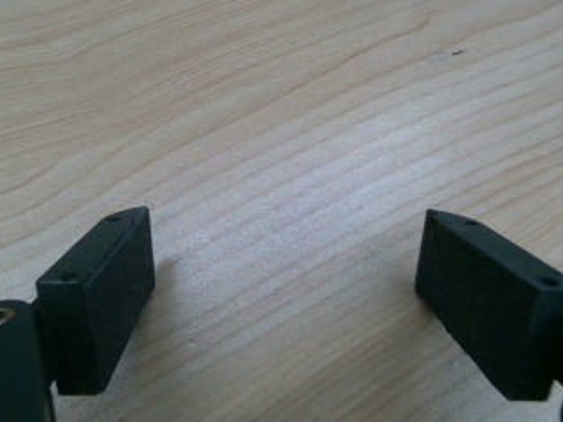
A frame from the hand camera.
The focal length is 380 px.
Q1. Which would the camera see as farther away: the spot at pixel (23, 113) or the spot at pixel (398, 400)?
A1. the spot at pixel (23, 113)

Q2. What depth would a depth sensor at the camera report for the spot at pixel (454, 190)? Give it in m. Roughly is fine.
A2. 0.14m

Q3. Quick one: depth of the spot at pixel (234, 125)? Give it in m. Roughly is fine.
A3. 0.14m

